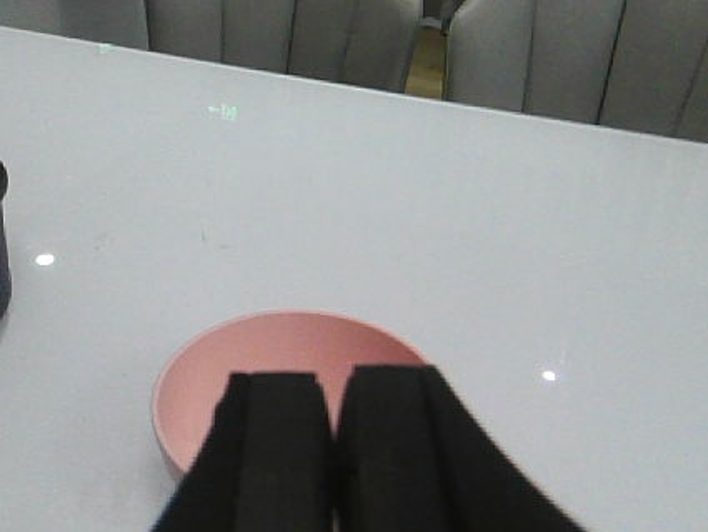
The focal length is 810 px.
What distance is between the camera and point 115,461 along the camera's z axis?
1.356ft

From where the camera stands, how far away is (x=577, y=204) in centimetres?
70.4

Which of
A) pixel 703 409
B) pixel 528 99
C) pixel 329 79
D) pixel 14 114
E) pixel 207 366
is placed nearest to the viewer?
pixel 207 366

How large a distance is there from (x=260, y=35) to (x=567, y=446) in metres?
1.092

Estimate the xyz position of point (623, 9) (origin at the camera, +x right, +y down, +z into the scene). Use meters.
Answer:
(0.407, -0.388, 1.230)

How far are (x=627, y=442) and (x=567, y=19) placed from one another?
92.4 cm

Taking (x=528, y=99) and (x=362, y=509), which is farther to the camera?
(x=528, y=99)

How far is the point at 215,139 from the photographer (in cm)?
76.7

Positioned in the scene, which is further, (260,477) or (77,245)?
(77,245)

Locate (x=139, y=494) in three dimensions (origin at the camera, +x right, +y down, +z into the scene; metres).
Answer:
(-0.103, 0.109, 0.397)

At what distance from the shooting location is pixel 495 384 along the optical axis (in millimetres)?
488

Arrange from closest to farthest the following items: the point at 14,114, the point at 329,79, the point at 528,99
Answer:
the point at 14,114, the point at 528,99, the point at 329,79

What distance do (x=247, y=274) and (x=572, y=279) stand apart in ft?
0.767

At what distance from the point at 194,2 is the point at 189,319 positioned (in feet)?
3.126

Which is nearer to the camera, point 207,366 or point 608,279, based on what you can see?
point 207,366

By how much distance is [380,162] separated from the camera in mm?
750

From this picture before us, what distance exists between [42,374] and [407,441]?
0.400 m

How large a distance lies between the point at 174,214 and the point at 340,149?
0.199 meters

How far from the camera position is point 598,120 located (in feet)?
4.210

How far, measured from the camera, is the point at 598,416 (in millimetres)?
473

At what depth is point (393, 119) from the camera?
84.7 cm

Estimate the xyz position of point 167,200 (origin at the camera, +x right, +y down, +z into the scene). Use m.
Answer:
(-0.151, -0.053, 0.654)

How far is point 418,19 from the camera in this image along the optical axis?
48.55 inches
